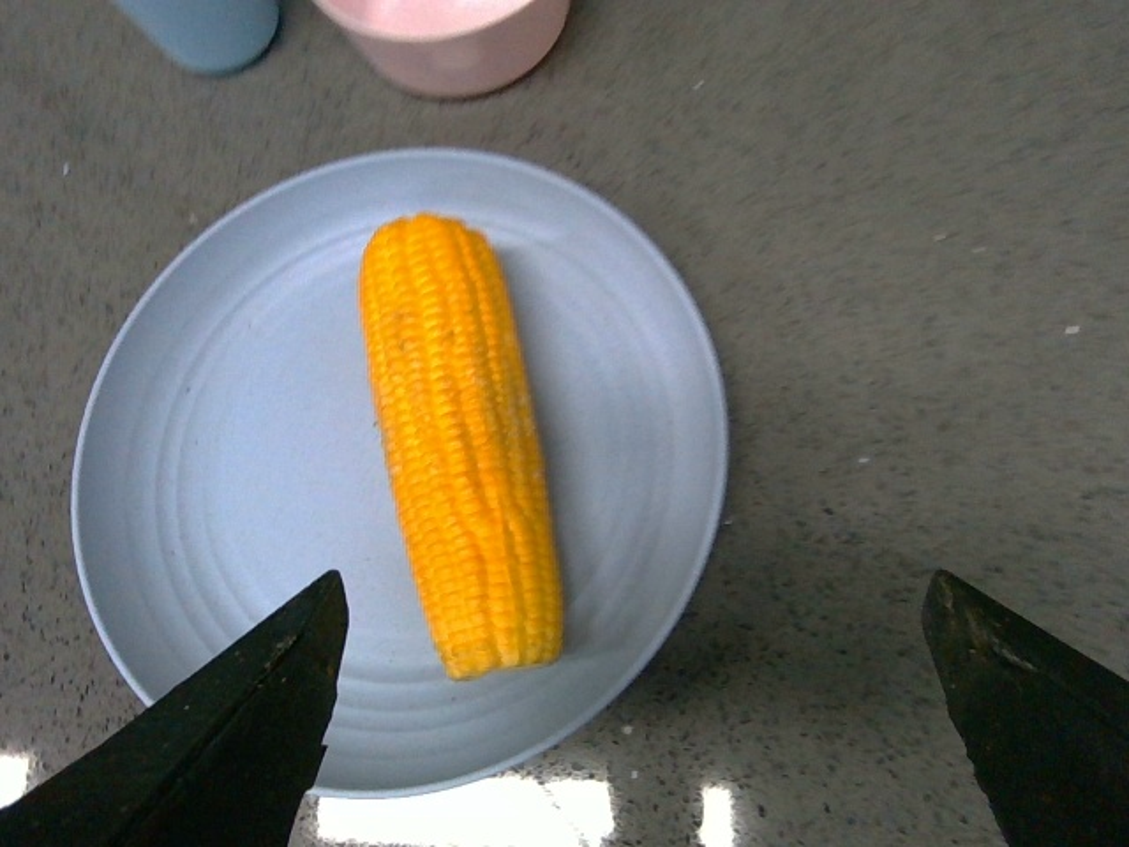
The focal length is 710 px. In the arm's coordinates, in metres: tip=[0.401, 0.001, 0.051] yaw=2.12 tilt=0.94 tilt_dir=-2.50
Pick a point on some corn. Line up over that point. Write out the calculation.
Corn: at (463, 442)
Spot straight below the gripper: (635, 663)
Error right in the picture ~ -0.048 m
Error up in the picture ~ 0.060 m
Picture right, in the arm's axes = (cos(yaw), sin(yaw)) = (cos(2.12), sin(2.12)) = (-0.522, 0.853)
Picture up, in the arm's axes = (-sin(yaw), cos(yaw)) = (-0.853, -0.522)
Move = error right * picture right + error up * picture up = -0.048 * (-0.522, 0.853) + 0.060 * (-0.853, -0.522) = (-0.026, -0.072) m
Goal = tip + move = (0.401, 0.001) + (-0.026, -0.072) = (0.375, -0.071) m
Length of the move = sqrt((-0.026)**2 + (-0.072)**2) = 0.077 m
Lined up to begin with (within 0.02 m)? 0.077 >= 0.02, so no
